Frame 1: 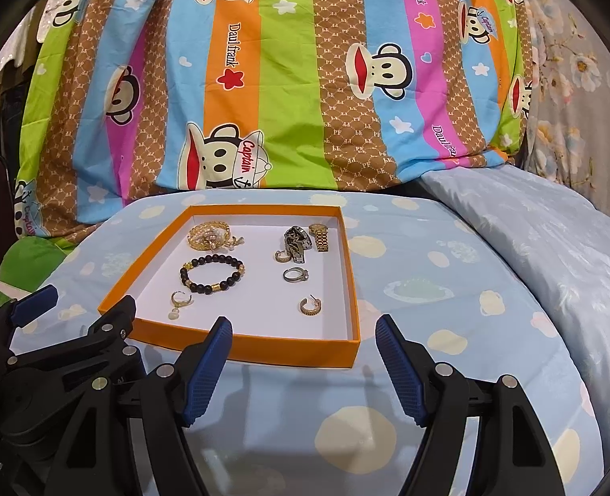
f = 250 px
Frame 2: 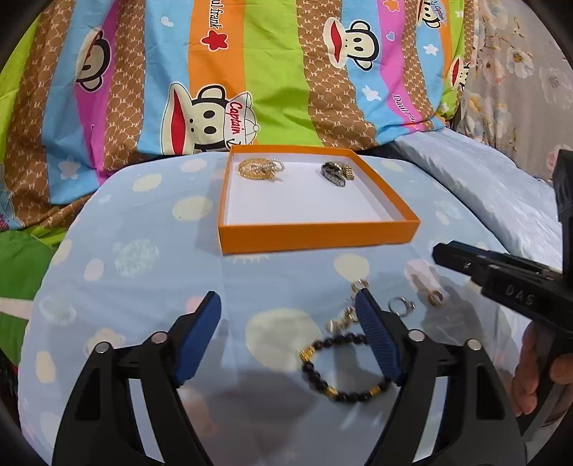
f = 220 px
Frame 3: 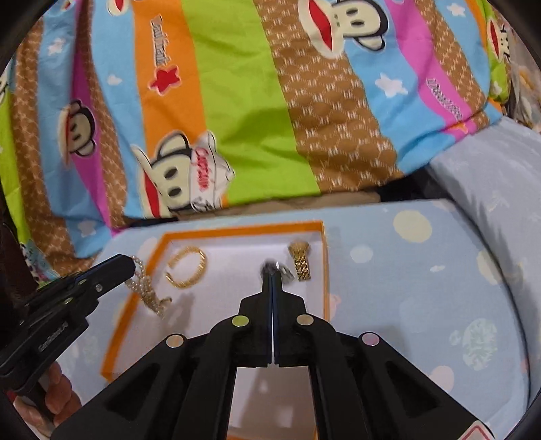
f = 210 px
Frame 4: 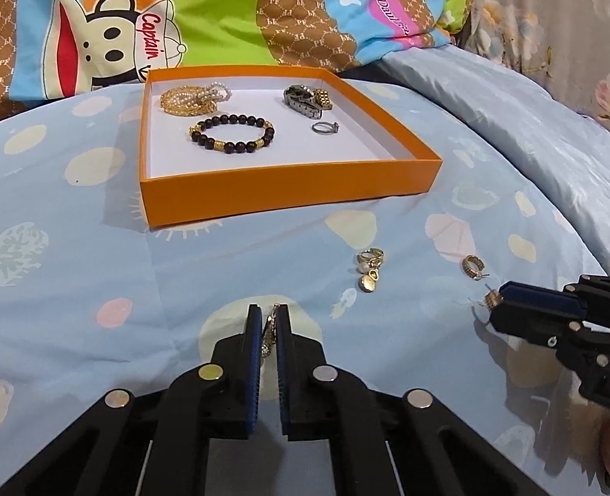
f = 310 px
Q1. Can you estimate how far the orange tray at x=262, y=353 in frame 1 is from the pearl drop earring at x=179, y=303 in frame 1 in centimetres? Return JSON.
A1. {"estimate_cm": 10.4}

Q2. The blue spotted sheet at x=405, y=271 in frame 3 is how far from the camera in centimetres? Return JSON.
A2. {"estimate_cm": 17.2}

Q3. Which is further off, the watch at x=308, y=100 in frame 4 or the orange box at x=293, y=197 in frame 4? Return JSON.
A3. {"estimate": "watch"}

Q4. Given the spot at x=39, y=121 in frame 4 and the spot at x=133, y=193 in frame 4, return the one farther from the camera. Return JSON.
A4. {"estimate": "spot at x=39, y=121 in frame 4"}

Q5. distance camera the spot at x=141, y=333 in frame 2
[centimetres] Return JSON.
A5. {"estimate_cm": 13.2}

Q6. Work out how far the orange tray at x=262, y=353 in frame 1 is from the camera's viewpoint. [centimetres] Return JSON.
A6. {"estimate_cm": 15.3}

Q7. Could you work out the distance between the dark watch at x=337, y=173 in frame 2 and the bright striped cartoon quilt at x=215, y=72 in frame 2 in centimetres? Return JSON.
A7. {"estimate_cm": 35.7}

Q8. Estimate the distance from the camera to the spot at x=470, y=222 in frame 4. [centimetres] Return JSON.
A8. {"estimate_cm": 22.3}

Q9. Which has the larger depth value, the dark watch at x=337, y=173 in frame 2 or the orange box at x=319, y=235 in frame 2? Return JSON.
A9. {"estimate": "dark watch"}

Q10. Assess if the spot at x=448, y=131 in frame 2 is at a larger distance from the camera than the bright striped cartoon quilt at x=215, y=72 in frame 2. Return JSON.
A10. {"estimate": true}

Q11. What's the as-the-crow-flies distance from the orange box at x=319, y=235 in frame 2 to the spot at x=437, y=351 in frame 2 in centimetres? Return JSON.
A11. {"estimate_cm": 14.9}

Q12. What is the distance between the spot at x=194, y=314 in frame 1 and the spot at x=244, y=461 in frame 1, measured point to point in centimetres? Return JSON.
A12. {"estimate_cm": 13.3}

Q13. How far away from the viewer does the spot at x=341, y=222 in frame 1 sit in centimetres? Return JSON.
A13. {"estimate_cm": 30.3}

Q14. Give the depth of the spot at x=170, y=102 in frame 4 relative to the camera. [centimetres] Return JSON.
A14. {"estimate_cm": 24.8}

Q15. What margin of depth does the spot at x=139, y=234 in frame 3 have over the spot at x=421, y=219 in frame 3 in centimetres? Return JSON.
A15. {"estimate_cm": 12.9}

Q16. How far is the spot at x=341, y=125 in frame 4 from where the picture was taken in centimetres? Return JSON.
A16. {"estimate_cm": 28.5}

